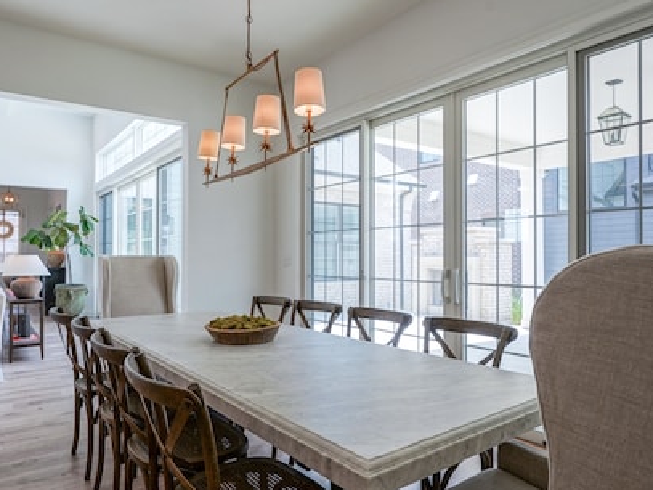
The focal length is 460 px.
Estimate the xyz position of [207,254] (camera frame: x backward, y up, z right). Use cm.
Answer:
(-450, -10, -117)

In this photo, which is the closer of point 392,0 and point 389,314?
point 389,314

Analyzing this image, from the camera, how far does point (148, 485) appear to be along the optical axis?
4.99ft

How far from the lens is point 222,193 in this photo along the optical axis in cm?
459

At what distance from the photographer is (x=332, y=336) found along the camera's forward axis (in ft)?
8.07

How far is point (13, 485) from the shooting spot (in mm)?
2276

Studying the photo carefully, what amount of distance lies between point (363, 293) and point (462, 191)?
1214 millimetres

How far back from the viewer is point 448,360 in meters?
1.90

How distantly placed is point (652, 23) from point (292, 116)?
2.99 m

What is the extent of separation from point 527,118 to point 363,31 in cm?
159

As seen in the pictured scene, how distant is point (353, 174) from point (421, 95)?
939mm

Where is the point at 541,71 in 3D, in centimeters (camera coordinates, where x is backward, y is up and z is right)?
(-283, 102, 127)

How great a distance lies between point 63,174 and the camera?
335 inches

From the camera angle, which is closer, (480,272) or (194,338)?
(194,338)

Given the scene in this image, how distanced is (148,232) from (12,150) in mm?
3515

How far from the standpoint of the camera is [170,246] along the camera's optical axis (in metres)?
6.04

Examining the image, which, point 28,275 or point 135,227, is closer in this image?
point 28,275

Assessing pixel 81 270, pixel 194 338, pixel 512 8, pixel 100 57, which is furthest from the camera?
pixel 81 270

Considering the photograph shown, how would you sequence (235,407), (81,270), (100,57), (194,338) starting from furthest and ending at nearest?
(81,270)
(100,57)
(194,338)
(235,407)

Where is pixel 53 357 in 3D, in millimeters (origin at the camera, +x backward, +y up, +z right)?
(-5182, -1299, -3154)

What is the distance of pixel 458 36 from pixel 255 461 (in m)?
2.85

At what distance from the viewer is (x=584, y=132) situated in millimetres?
2596

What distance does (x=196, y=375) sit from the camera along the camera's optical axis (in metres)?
1.62
